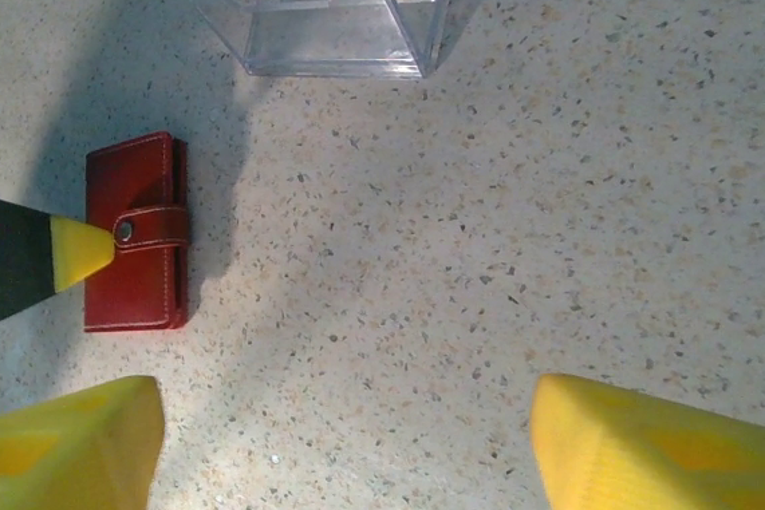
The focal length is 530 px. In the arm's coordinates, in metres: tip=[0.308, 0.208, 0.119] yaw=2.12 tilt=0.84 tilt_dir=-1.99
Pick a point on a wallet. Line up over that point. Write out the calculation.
Wallet: at (138, 176)
Where the gripper would land: (512, 356)
Error right in the picture ≈ -0.186 m
Error up in the picture ≈ 0.089 m
Picture right, in the arm's axes = (cos(yaw), sin(yaw)) = (cos(2.12), sin(2.12)) = (-0.522, 0.853)
Picture up, in the arm's axes = (-sin(yaw), cos(yaw)) = (-0.853, -0.522)
Move = error right · picture right + error up · picture up = -0.186 · (-0.522, 0.853) + 0.089 · (-0.853, -0.522) = (0.021, -0.205) m
New position = tip + move = (0.308, 0.208) + (0.021, -0.205) = (0.329, 0.003) m
Distance to move = √(0.021² + (-0.205)²) = 0.206 m
Lined up before moving (within 0.02 m)? 0.206 ≥ 0.02, so no
